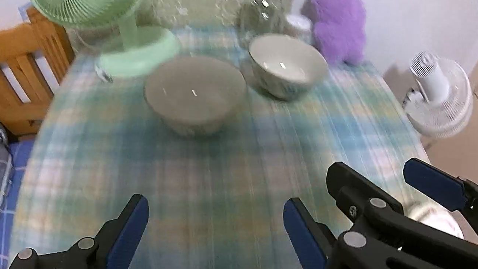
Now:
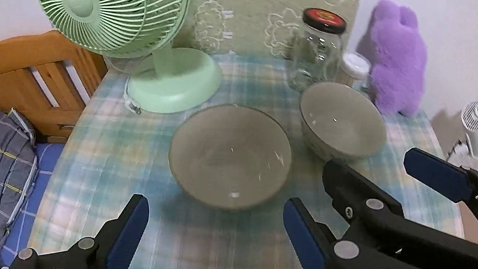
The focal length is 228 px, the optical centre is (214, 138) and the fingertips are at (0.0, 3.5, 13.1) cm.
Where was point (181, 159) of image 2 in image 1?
[154, 94]
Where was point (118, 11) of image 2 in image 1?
out of view
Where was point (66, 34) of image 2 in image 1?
[50, 9]
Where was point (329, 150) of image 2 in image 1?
[279, 81]
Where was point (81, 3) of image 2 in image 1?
out of view
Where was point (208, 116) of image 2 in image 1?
[173, 64]
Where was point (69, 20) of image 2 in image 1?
out of view
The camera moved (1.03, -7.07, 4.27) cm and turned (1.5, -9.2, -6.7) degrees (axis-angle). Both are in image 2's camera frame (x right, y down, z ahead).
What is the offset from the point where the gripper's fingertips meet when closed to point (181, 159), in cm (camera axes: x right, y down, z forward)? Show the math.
In image 1: (154, 94)
Lens distortion: small
Without the rotation = (154, 94) rotated by (-1.5, 9.2, 6.7) degrees = (197, 97)
Parallax in y = 97 - 159 = -62 px
Pixels from centre = 97 - 138 = -41 px
Depth = (focal length * move down - pixels from centre * move ahead) / parallax = (228 * (-7.07) - (-41) * 4.27) / (-62) = (-1611.96 - (-175.07)) / (-62) = -1436.89 / (-62) = 23.2 cm
Right of the camera: about -3.5 cm
Down from the camera: about 2.2 cm
From the fingertips = (right, down, depth) - fingertips = (-3.5, 2.2, 23.2) - (0.0, 3.5, 13.1) = (-3.5, -1.3, 10.1) cm
If I closed now, would that point be between the fingertips? no
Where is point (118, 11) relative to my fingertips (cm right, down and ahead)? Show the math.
In image 1: out of view, so can't triangulate
Depth: about 18.4 cm
Right of the camera: about -9.4 cm
Down from the camera: about -12.4 cm
From the fingertips = (right, down, depth) - fingertips = (-9.4, -12.4, 18.4) - (0.0, 3.5, 13.1) = (-9.4, -15.9, 5.3) cm
If I closed now, would that point be between the fingertips? no
